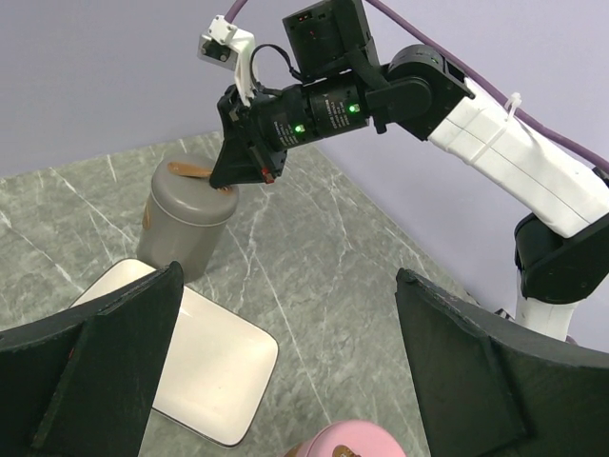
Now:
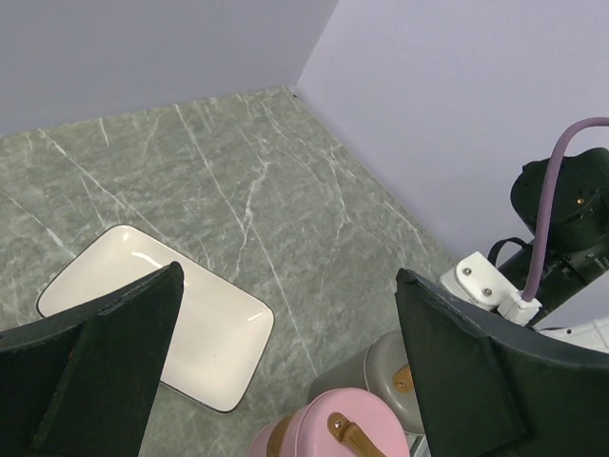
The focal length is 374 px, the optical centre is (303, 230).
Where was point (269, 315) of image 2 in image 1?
[273, 345]
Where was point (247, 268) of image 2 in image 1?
[251, 299]
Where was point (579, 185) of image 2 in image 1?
moved
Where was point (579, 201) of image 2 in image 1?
moved
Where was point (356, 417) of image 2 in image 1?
[361, 450]
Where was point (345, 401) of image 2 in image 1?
[350, 433]
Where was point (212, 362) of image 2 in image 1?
[217, 394]
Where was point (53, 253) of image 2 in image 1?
[62, 288]
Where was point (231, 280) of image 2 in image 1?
[235, 311]
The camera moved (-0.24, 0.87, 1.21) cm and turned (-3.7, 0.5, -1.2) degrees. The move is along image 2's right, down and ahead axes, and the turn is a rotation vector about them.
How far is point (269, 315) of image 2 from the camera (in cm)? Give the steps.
In image 1: (273, 345)
Lens distortion: small
Corrected for the turn = (273, 345) rotated by (3.7, -0.5, 1.2) degrees = (268, 318)
Shift in y = 318 - 315 = 3 px, too small to triangulate
Estimated depth ≈ 51.1 cm
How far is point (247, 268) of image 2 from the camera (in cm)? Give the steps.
In image 1: (251, 299)
Lens distortion: small
Corrected for the turn = (251, 299) rotated by (3.7, -0.5, 1.2) degrees = (247, 273)
Shift in y = 273 - 268 = 5 px, too small to triangulate
Estimated depth ≈ 57.4 cm
